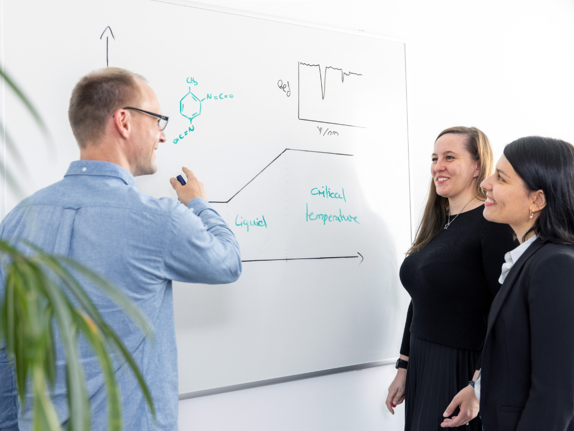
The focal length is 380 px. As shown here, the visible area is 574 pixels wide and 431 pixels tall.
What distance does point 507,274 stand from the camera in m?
1.01

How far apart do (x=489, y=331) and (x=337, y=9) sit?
1255 millimetres

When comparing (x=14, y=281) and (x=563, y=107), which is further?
(x=563, y=107)

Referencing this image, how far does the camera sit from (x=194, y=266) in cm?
82

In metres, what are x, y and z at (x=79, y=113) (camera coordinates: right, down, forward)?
(-0.45, -0.22, 0.84)

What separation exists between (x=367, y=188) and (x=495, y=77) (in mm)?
935

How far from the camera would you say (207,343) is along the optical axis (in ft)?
4.16

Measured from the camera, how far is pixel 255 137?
1328mm

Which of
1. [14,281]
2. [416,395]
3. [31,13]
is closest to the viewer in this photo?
[14,281]

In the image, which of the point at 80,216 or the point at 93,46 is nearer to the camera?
the point at 80,216

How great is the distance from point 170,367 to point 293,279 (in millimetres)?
602

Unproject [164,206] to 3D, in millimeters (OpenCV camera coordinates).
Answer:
(-255, -19, 802)

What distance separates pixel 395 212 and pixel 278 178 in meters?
0.55

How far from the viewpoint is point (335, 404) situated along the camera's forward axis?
1.49m

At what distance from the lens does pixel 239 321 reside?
1309mm

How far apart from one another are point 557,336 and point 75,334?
945 millimetres

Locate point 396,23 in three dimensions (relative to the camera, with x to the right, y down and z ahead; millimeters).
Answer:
(463, -812, 1625)

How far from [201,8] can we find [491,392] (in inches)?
54.6

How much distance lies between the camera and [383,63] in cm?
157

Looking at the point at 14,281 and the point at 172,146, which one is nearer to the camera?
the point at 14,281

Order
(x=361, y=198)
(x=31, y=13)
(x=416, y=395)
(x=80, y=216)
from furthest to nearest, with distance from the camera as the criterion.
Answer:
(x=361, y=198)
(x=416, y=395)
(x=31, y=13)
(x=80, y=216)

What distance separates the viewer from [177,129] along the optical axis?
1227 millimetres

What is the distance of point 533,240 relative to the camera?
3.17ft
